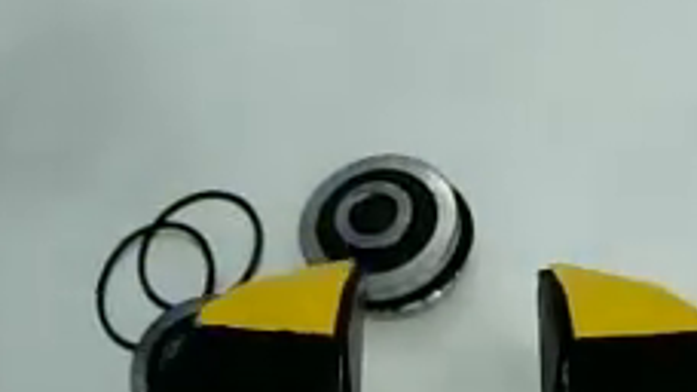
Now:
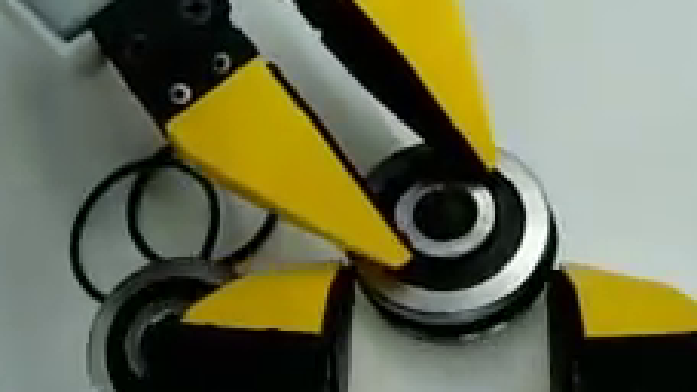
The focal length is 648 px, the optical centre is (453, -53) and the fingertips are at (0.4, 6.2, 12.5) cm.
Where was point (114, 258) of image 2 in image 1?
[135, 312]
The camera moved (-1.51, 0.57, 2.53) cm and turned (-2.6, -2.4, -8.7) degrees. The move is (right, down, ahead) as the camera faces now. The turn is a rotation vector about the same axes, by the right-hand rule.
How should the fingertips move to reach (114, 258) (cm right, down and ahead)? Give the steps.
Same point in image 1: (135, 312)
Lens distortion: too large to triangulate
Depth ≈ 13.4 cm
Right of the camera ≈ -8.6 cm
Down from the camera ≈ 7.8 cm
From the fingertips = (right, down, depth) - fingertips = (-8.6, 7.8, 13.4) - (0.4, 6.2, 12.5) = (-9.0, 1.6, 0.9) cm
Between the fingers? no
